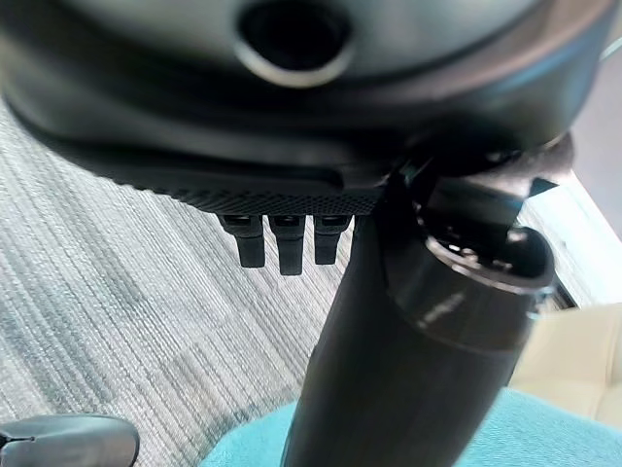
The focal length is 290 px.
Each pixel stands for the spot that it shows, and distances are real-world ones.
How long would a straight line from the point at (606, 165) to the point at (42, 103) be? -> 134.2 cm
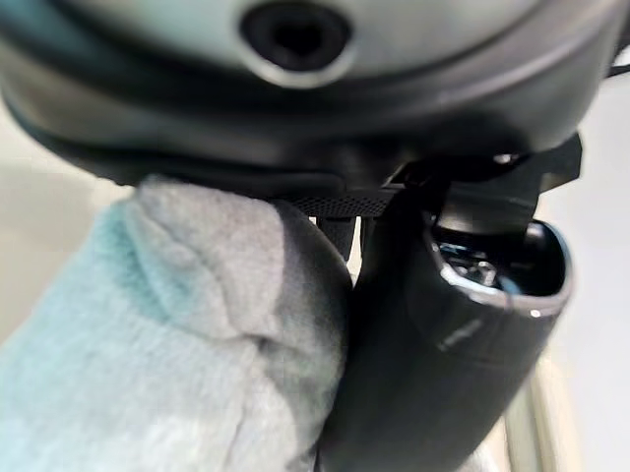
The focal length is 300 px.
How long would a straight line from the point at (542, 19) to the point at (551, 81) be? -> 1.2 cm
